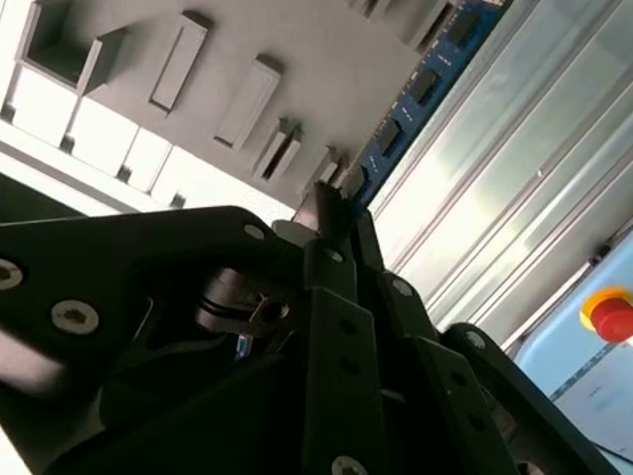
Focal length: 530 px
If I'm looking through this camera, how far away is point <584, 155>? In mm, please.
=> 349mm
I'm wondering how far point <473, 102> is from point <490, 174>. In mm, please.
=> 51mm
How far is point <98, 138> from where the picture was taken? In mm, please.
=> 338mm
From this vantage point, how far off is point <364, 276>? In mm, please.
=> 134mm
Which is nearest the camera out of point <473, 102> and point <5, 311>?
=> point <5, 311>
